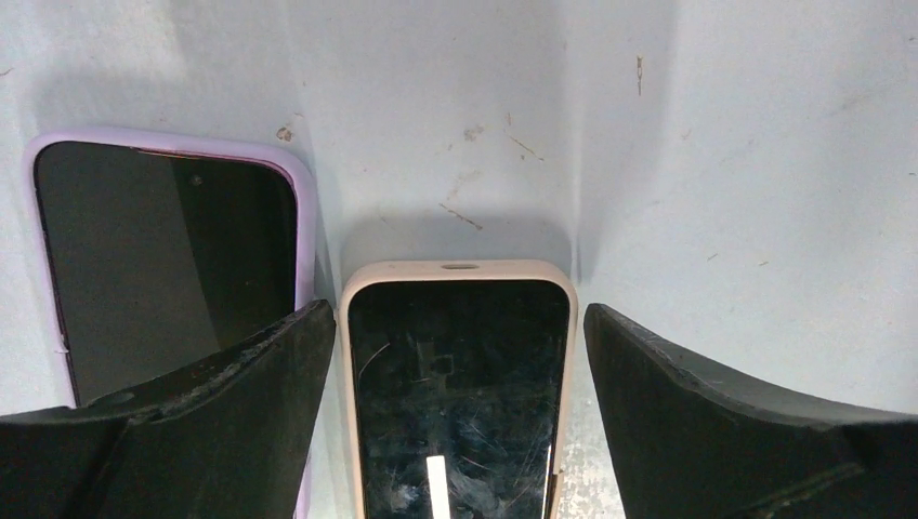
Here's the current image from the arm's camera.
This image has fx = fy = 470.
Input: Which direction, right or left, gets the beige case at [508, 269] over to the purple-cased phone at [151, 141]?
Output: left
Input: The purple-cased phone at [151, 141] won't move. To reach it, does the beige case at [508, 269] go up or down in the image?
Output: up
